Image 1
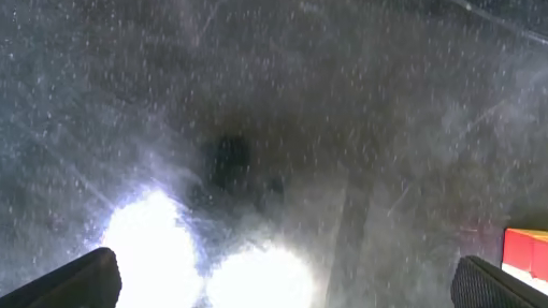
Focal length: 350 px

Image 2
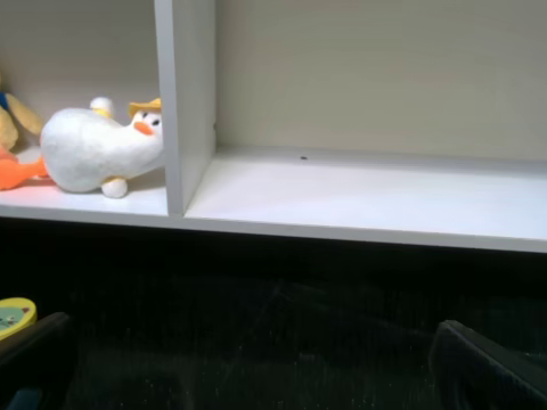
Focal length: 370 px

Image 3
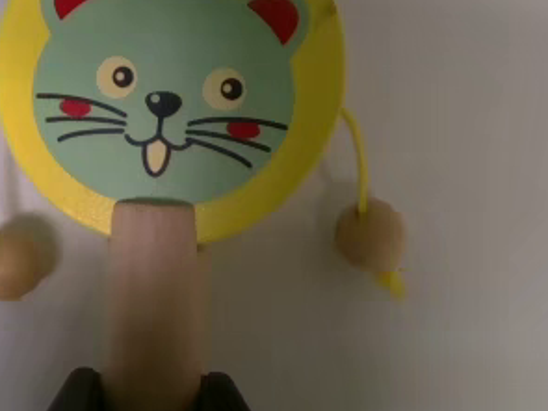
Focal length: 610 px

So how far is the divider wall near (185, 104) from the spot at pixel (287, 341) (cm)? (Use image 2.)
21.1 cm.

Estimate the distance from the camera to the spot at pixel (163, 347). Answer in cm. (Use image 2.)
29.6 cm.

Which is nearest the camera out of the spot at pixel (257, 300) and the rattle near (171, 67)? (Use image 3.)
The rattle near (171, 67).

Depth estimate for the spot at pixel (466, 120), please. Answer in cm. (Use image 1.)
24.4 cm.

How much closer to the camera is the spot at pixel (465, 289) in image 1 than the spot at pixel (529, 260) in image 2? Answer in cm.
32.8 cm.

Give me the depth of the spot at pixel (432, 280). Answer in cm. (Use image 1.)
23.9 cm.

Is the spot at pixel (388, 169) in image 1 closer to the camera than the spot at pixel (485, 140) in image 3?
Nope.

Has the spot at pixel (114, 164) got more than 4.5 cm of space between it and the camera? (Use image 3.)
Yep.

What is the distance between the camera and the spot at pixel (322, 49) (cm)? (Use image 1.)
23.1 cm.

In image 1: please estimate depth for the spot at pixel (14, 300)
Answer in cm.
7.1 cm.

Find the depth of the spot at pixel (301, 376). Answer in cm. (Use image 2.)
28.0 cm.

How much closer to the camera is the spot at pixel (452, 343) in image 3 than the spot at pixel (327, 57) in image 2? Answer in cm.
28.7 cm.

